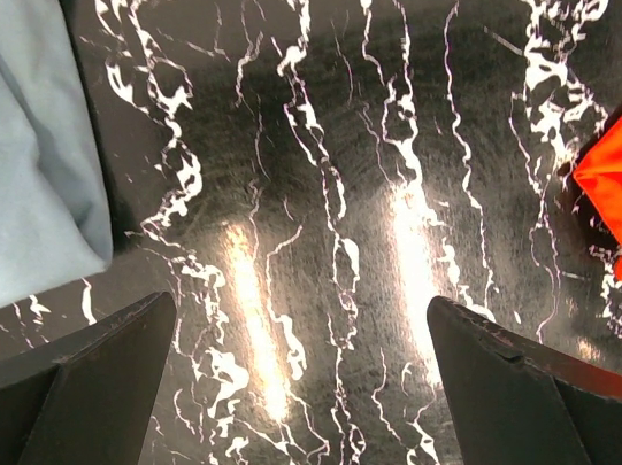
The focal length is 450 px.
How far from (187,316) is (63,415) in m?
0.252

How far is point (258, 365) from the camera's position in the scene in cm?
33.7

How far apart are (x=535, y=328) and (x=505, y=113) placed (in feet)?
0.527

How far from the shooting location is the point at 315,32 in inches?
11.60

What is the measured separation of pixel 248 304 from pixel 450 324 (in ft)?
0.716

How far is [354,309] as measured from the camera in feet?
1.082

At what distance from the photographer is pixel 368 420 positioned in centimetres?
34.7

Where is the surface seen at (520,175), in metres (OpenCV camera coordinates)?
(0.145, -0.040, 0.313)

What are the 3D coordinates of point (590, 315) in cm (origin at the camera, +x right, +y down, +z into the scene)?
(20.9, 6.2, 33.3)

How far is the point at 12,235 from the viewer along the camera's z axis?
0.262 meters

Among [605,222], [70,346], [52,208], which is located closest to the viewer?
[70,346]

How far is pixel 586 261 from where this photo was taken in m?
0.325

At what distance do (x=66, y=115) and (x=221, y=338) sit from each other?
184 millimetres

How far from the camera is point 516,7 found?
11.55 inches

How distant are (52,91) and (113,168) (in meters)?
0.059

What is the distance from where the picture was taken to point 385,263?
12.75 inches

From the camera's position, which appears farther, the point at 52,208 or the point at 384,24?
the point at 384,24

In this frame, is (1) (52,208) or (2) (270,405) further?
(2) (270,405)

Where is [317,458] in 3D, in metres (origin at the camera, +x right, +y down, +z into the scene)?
(0.005, 0.182, 0.353)

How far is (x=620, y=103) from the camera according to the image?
0.305 metres

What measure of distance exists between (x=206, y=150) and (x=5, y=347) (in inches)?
8.52

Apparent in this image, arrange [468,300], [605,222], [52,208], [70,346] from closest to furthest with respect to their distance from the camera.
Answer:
[70,346] < [52,208] < [605,222] < [468,300]

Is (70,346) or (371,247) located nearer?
(70,346)
